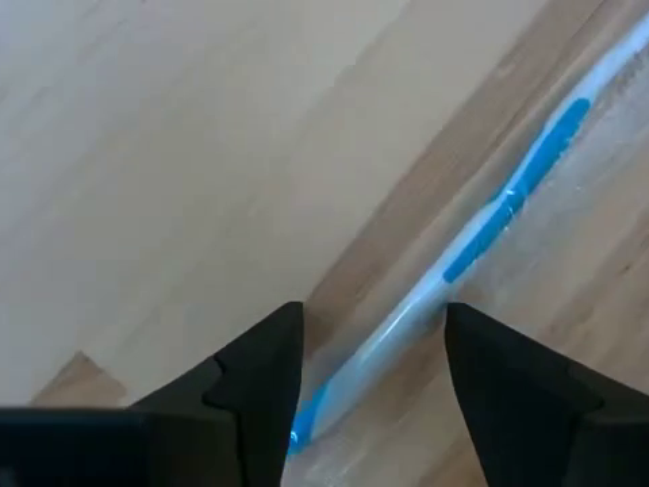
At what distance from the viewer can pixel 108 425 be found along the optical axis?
3.5cm

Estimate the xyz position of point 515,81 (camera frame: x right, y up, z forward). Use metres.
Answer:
(0.051, 0.043, 0.114)

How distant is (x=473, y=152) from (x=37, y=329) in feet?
0.380

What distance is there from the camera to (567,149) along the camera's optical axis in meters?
0.115

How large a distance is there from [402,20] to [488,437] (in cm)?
9.9

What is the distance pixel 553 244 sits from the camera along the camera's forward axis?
115mm

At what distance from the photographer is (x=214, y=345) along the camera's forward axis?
0.108 m

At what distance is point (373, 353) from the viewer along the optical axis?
0.364 ft

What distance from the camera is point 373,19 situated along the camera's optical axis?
112 millimetres

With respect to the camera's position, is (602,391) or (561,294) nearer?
(602,391)

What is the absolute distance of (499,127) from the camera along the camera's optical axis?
0.114 m

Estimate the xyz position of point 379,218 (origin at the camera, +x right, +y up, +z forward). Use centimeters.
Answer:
(1.4, 0.6, 11.1)

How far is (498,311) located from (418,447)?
4.0 cm

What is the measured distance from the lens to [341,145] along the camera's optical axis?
111 millimetres

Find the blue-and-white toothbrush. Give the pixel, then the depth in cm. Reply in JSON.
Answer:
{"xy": [517, 196], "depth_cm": 11.4}

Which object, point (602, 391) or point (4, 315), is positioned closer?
point (602, 391)

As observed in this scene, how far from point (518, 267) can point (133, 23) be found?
11.4 cm

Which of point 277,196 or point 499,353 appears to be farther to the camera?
point 277,196
